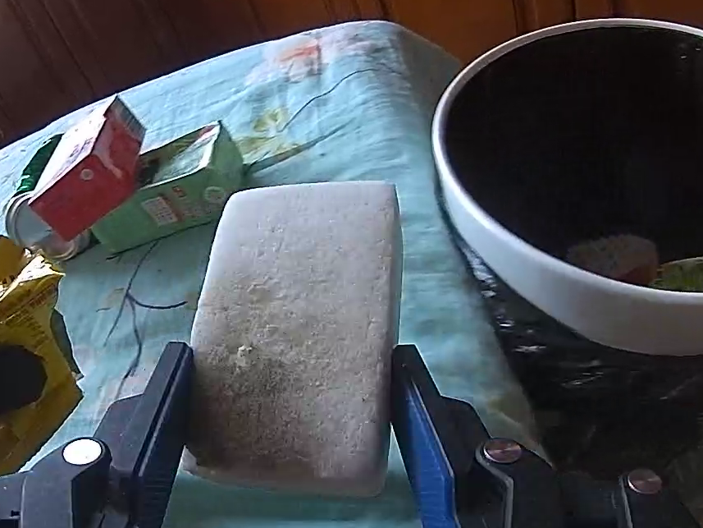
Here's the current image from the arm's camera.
- In this wrist-camera shot, is the yellow packet to the right or the left of the foam block at [297, 322]?
= left
- is a 30 mm opening between the fingers wide enough for the foam block at [297, 322]? Answer yes or no.
= No
